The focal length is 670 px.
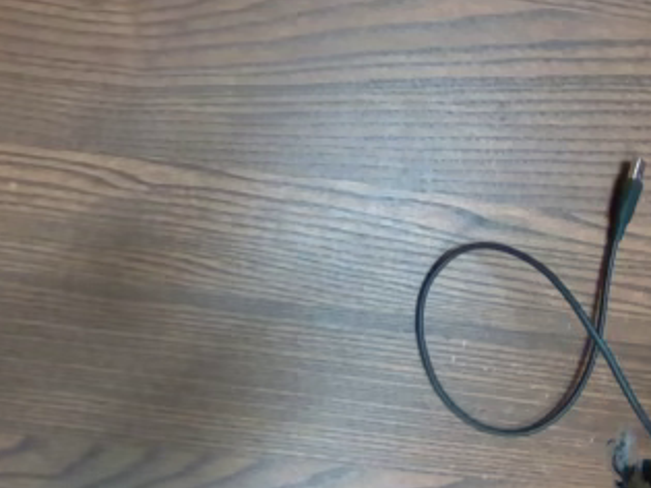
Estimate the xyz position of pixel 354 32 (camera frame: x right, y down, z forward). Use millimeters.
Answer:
(16, -123, 394)

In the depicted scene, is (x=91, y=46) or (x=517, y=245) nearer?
(x=91, y=46)

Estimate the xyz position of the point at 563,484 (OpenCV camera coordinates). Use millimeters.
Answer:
(142, 145, 406)

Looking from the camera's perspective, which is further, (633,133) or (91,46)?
(633,133)

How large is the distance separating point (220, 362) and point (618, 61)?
0.979 feet

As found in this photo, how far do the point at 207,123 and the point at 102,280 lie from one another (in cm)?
10.8

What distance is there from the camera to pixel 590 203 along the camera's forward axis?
0.409 m

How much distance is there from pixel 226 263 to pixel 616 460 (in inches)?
10.35

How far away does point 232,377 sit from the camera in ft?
1.261

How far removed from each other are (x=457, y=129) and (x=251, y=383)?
191 mm

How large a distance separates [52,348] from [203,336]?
0.085m

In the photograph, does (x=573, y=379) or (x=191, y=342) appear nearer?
(x=191, y=342)

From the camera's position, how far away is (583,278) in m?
0.408

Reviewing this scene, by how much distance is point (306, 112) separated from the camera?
15.35 inches

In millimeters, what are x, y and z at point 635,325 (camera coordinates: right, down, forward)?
(187, 49, 411)

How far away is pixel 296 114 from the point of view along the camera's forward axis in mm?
389

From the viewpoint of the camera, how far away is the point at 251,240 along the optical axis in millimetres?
386

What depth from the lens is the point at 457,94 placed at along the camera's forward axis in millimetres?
400

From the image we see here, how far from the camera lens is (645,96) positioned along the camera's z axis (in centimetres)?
41.3

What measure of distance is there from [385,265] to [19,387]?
0.720ft

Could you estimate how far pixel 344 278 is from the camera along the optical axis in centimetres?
39.2
